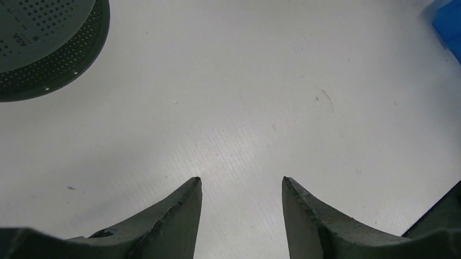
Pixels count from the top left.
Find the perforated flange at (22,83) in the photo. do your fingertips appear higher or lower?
Lower

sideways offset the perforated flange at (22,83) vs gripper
Left by 20.9 centimetres

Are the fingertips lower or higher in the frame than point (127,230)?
Higher

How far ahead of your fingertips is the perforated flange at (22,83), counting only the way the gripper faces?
Roughly 12.4 centimetres

